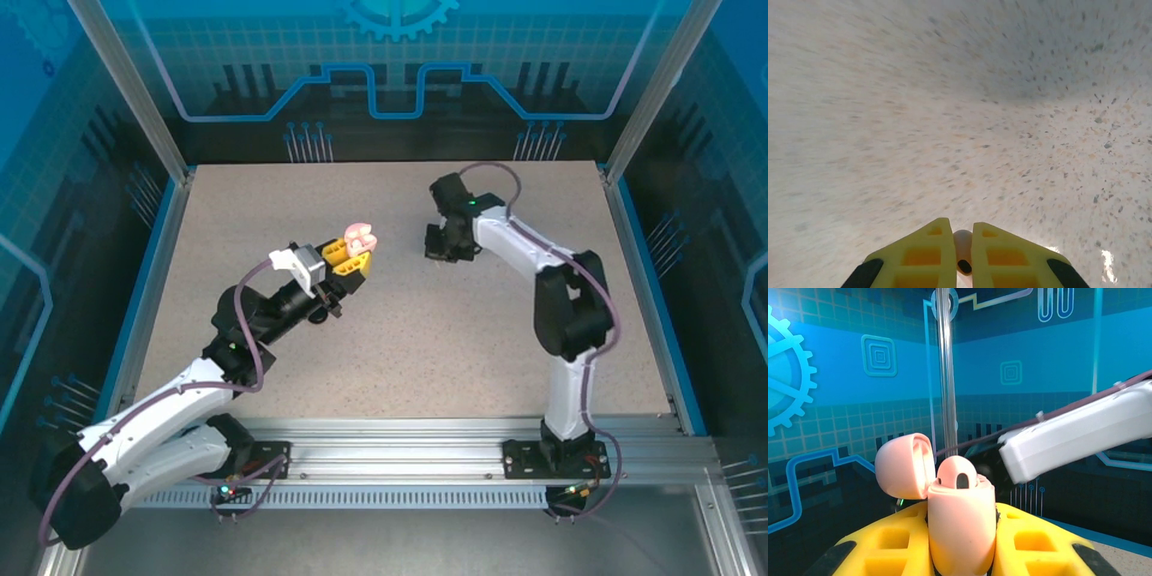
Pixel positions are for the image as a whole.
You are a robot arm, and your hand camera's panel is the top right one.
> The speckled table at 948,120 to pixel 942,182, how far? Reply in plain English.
Looks like 4.7 cm.
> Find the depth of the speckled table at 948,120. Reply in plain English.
It's about 17.2 cm away.
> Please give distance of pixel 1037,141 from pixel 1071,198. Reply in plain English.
Estimated: 4.6 cm.
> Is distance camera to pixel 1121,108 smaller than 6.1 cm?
no
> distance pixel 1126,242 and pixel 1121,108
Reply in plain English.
I'd say 8.9 cm.
